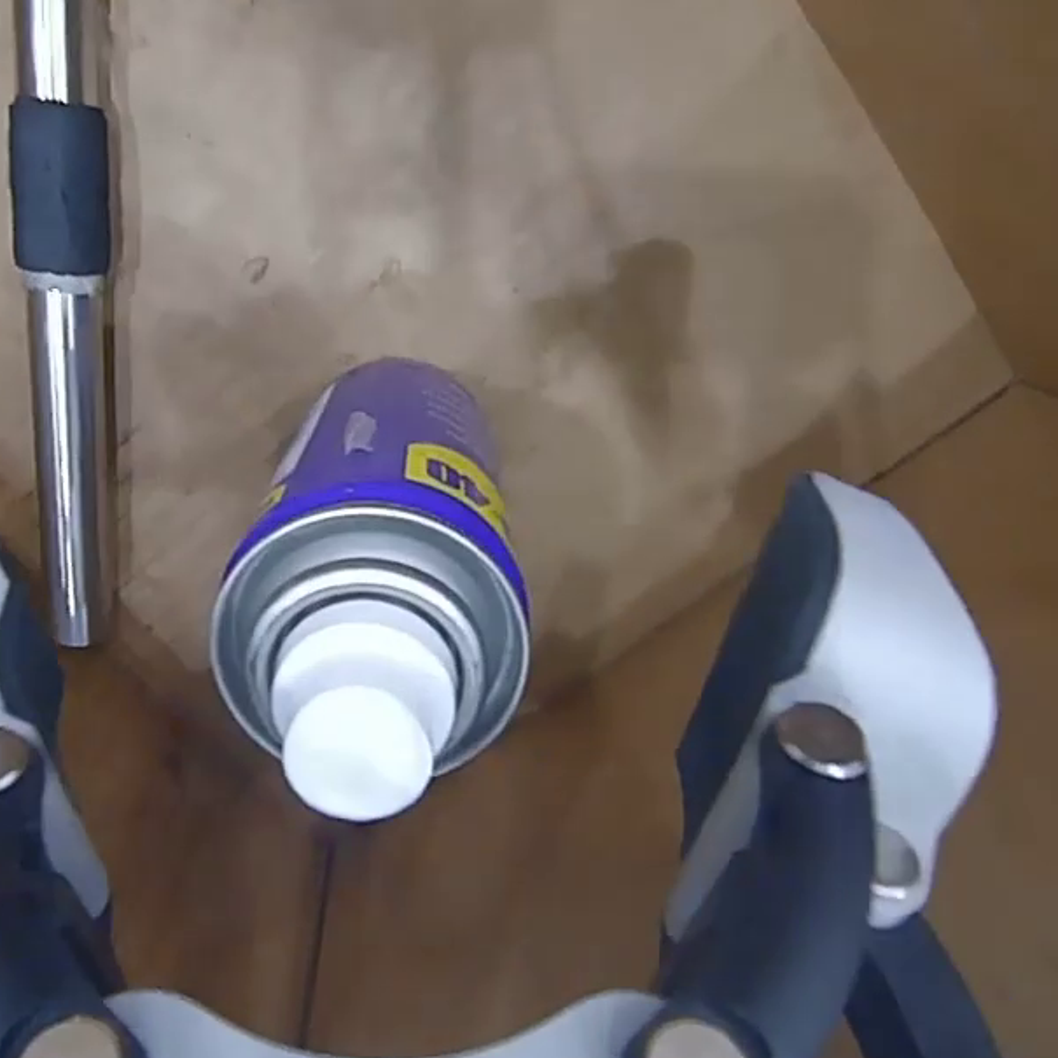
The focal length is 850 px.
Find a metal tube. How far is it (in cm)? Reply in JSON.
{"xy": [56, 70], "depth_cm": 16.3}
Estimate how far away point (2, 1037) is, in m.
0.060
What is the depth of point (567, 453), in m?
0.203
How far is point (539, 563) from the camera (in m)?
0.214
